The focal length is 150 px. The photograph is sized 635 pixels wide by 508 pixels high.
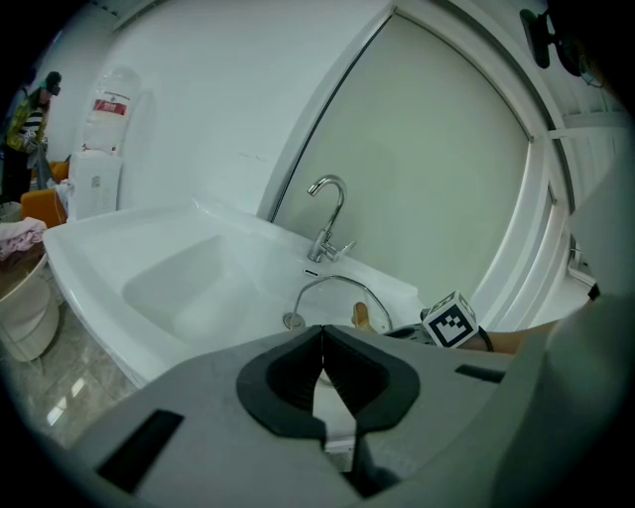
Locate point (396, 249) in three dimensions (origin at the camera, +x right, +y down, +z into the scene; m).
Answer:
(0.395, -0.019, 0.710)

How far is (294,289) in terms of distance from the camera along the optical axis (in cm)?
45.5

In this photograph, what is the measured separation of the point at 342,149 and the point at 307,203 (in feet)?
0.957

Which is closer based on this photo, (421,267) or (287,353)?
(287,353)

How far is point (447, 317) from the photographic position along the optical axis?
0.169m

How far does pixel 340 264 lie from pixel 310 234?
0.707 feet

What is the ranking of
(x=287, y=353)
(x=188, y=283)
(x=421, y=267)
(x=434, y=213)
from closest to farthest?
1. (x=287, y=353)
2. (x=188, y=283)
3. (x=434, y=213)
4. (x=421, y=267)

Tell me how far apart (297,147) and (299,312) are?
629 mm

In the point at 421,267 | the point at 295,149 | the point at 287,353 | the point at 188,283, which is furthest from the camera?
the point at 421,267

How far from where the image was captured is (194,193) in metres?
0.470

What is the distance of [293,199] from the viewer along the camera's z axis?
0.630 metres

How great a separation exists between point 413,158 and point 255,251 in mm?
806

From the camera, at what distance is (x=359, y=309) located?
0.338 meters

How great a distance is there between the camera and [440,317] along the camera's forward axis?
6.94 inches

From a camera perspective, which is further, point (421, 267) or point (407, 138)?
point (421, 267)

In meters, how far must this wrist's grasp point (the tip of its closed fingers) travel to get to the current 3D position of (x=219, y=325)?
0.297

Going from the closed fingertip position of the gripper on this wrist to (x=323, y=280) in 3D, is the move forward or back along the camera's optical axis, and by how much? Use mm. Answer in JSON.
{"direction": "forward", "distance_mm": 342}

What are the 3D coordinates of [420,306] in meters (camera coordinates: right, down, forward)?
(0.437, 0.228, 0.553)

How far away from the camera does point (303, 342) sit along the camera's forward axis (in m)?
0.078

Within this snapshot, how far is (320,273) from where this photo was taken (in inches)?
18.34

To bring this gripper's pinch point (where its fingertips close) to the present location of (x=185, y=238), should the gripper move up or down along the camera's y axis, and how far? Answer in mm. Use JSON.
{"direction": "up", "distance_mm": 87}

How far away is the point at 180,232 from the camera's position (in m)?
0.284

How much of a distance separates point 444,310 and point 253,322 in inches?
15.53

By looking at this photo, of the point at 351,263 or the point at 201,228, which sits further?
the point at 351,263

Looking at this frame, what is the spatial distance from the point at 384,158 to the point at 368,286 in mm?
573

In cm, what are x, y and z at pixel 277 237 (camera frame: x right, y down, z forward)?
(-14.3, -5.4, 50.7)

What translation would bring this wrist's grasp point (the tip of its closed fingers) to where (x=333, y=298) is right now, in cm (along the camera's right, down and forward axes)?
(4.3, 9.6, 37.2)
